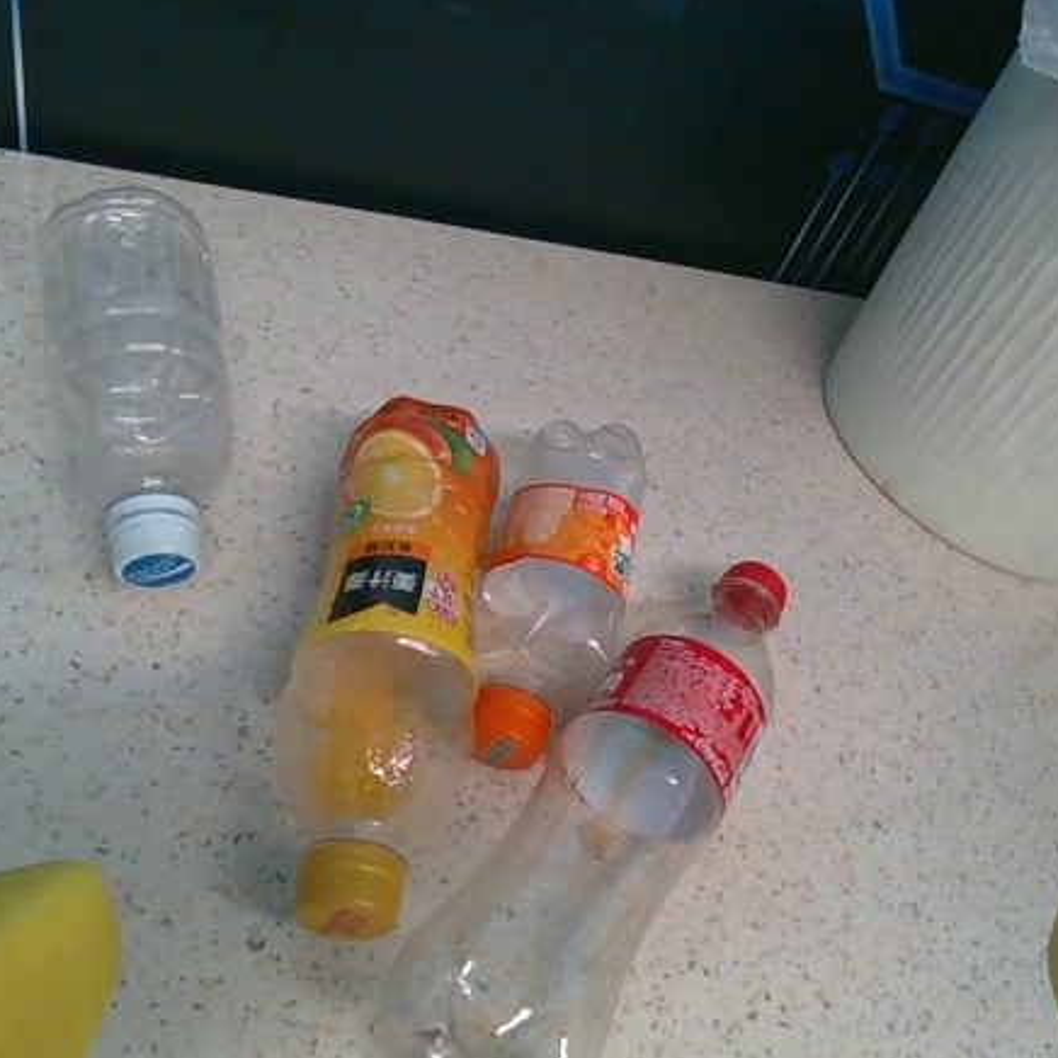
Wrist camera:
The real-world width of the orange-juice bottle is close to 57 mm.
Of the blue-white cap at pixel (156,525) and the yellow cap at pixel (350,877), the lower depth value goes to the yellow cap.
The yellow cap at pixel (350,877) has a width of 29 mm.
